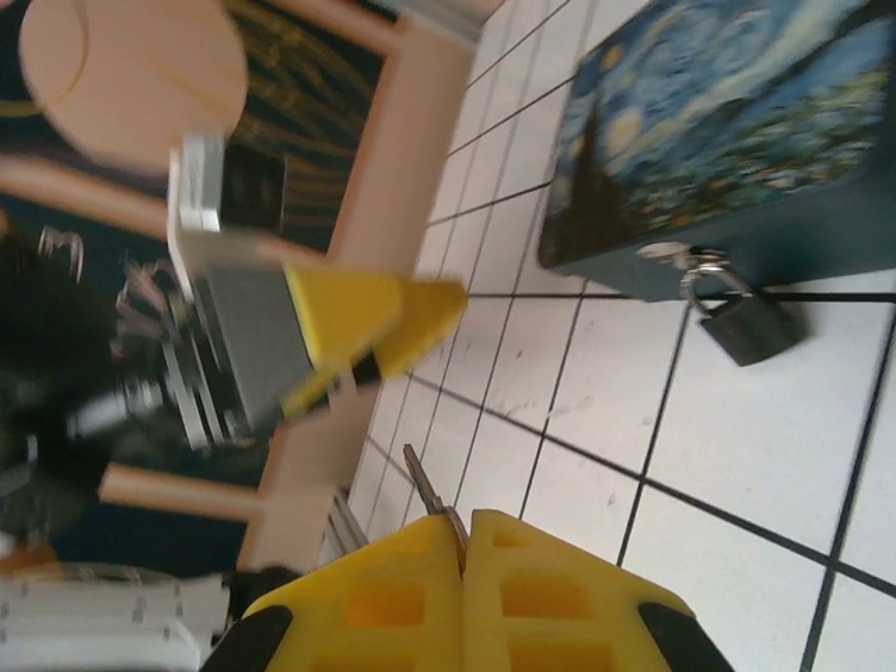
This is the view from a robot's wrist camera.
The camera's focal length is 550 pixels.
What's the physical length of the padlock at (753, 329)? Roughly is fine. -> 2 inches.
